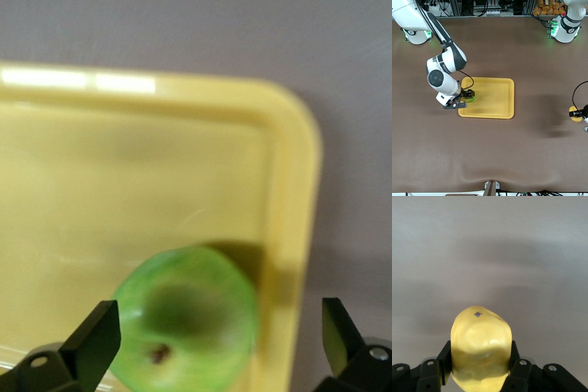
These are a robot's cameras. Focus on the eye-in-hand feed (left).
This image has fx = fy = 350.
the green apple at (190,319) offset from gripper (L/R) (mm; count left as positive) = +14
